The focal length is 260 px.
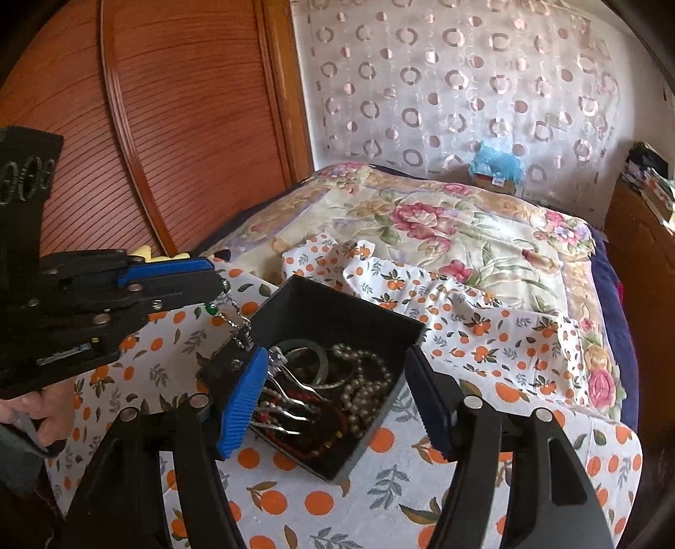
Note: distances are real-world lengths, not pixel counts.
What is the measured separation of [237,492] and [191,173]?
3.115 ft

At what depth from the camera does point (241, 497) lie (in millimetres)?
143

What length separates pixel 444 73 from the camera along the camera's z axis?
116.0 centimetres

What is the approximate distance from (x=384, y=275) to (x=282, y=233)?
384mm

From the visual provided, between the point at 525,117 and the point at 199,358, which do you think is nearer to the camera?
the point at 199,358

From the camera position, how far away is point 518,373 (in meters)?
0.403

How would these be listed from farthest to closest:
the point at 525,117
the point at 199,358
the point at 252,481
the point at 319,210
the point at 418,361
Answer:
1. the point at 525,117
2. the point at 319,210
3. the point at 199,358
4. the point at 252,481
5. the point at 418,361

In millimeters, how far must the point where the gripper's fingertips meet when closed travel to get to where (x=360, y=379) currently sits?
78

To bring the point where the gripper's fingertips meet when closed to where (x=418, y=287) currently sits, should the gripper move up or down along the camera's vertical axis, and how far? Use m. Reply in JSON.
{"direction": "up", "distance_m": 0.030}

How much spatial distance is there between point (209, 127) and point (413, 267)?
871mm

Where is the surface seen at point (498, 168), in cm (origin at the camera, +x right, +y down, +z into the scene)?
(106.7, -76.7, 134.7)

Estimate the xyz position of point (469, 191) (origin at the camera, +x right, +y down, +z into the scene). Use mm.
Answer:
(610, -430, 1026)

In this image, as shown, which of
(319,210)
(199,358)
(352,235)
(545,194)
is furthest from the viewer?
(545,194)

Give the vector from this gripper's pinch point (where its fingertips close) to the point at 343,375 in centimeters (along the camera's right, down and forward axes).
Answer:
(0.4, 3.5, 6.9)

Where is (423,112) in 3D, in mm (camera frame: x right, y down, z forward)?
(600, -1189, 1434)

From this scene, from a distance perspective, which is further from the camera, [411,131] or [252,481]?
[411,131]

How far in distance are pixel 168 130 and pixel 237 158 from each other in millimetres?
345

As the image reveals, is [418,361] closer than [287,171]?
Yes

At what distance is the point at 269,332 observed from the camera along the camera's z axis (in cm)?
22.6

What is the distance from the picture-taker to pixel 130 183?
59.3 cm

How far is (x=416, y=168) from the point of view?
1.756 meters

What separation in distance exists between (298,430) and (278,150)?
122.2cm

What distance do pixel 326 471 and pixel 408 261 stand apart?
68.5 centimetres

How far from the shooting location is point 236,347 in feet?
0.642

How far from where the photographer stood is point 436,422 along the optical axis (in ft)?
0.234

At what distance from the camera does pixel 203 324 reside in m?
0.280

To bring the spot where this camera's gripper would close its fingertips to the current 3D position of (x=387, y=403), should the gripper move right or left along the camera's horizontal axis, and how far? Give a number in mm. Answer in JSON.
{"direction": "right", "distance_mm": 30}
